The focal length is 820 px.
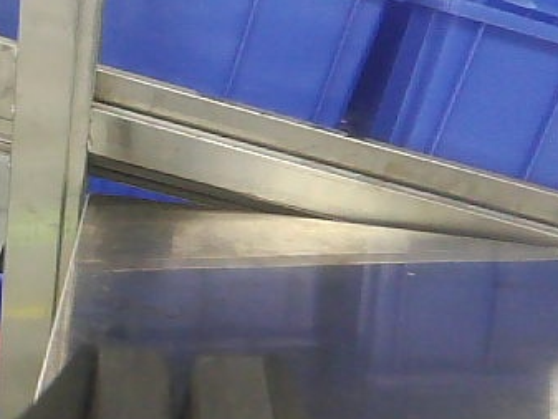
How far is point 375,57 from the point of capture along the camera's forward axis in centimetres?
89.1

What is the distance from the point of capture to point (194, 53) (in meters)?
0.821

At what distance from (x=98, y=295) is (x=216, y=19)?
411mm

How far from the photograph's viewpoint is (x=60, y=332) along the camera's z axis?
437 mm

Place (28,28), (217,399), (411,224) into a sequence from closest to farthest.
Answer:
(217,399)
(28,28)
(411,224)

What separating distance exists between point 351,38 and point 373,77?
0.063 metres

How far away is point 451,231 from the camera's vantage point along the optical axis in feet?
2.530

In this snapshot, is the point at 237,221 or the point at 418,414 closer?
the point at 418,414

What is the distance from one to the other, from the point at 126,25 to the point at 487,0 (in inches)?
13.43

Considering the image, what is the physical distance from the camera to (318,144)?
0.753m

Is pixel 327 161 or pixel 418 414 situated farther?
pixel 327 161

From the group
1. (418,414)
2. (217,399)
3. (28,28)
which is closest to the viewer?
(217,399)

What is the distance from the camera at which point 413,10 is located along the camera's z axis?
0.834 m

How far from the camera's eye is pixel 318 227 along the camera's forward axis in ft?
2.284

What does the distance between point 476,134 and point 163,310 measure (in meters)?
0.433

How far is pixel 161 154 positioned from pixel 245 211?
9.6cm

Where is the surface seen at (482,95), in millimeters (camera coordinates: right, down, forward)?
(186, -106, 795)

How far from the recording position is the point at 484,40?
0.777 meters

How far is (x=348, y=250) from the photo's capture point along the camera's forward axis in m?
0.653

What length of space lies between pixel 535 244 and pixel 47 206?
447mm

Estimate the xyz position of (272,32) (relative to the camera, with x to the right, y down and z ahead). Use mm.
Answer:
(-7, -178, 828)

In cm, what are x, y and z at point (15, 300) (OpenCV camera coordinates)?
(-22.7, 7.9, 68.5)

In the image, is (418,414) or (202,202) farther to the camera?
(202,202)
